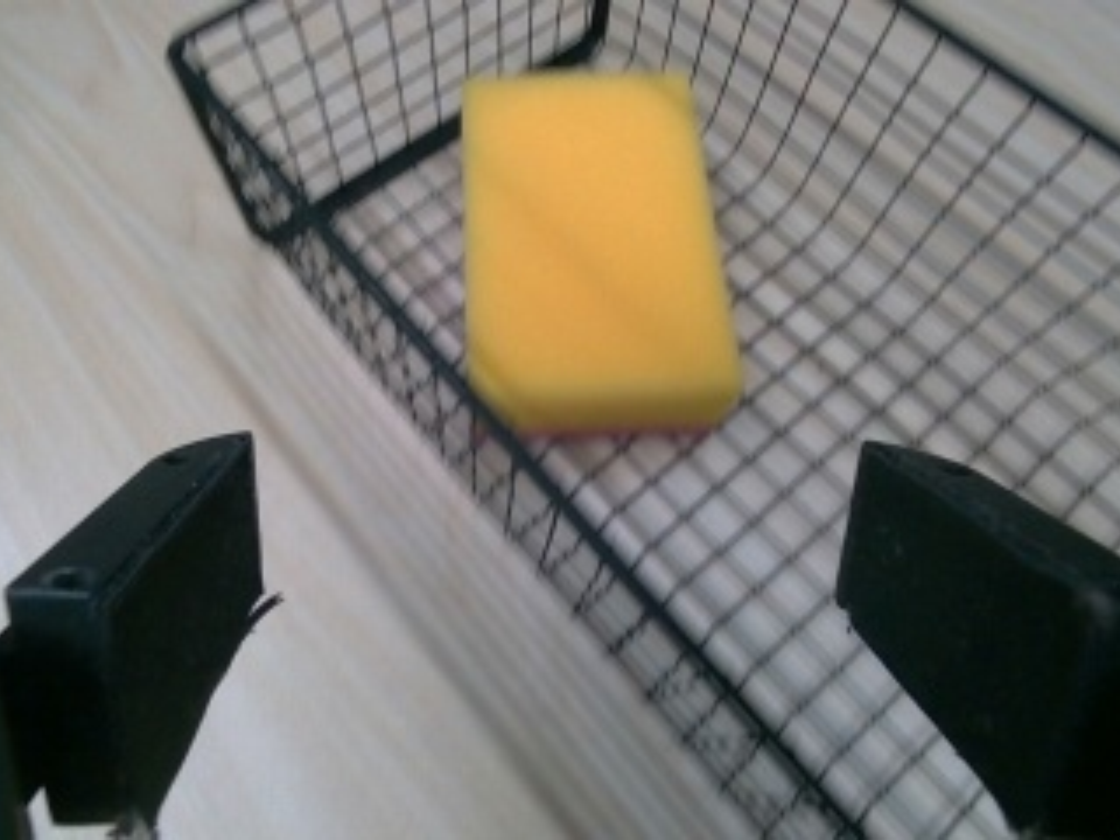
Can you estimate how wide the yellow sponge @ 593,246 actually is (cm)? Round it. about 7 cm
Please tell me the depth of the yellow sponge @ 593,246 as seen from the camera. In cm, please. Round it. about 20 cm
